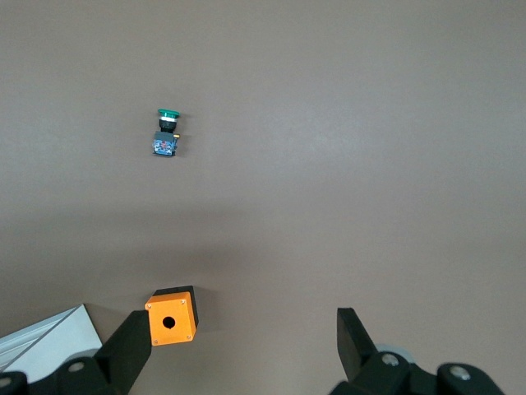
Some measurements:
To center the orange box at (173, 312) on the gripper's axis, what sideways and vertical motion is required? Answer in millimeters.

144 to the left, 178 down

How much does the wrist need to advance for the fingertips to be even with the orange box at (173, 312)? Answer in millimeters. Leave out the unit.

364

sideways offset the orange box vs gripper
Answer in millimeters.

144 to the left

